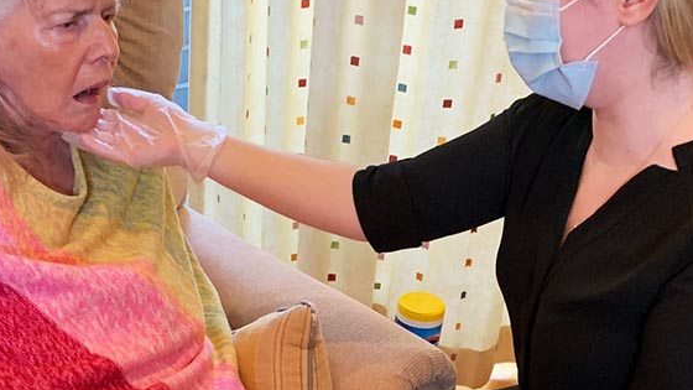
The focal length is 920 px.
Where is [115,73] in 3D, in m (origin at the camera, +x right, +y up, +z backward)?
(-0.35, 0.18, -1.39)

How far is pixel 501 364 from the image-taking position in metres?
2.25

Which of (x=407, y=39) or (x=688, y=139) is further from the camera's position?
(x=407, y=39)

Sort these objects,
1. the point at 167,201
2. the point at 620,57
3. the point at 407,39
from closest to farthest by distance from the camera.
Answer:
1. the point at 620,57
2. the point at 167,201
3. the point at 407,39

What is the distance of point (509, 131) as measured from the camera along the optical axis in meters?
1.34

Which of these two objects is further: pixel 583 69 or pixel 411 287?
pixel 411 287

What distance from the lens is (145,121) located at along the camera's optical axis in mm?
1333

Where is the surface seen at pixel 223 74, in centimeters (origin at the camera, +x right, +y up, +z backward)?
(-26, 25, -192)

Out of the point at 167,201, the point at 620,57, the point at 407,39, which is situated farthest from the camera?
the point at 407,39

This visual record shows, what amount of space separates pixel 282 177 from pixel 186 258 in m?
0.19

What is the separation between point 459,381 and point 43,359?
141cm

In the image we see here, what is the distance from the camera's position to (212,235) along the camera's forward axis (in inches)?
62.5

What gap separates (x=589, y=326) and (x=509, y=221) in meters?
0.22

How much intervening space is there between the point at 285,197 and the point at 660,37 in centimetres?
58

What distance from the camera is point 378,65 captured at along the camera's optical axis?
76.8 inches

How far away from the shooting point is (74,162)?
4.20ft

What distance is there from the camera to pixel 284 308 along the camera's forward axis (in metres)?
1.37

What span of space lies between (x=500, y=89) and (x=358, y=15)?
0.37m

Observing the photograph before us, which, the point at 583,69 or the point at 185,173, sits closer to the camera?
the point at 583,69

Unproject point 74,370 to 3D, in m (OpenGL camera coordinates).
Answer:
(-0.34, -0.22, -1.15)

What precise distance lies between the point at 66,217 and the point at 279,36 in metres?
0.80

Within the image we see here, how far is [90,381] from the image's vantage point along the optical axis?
1165 mm

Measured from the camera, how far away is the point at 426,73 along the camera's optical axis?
194 cm
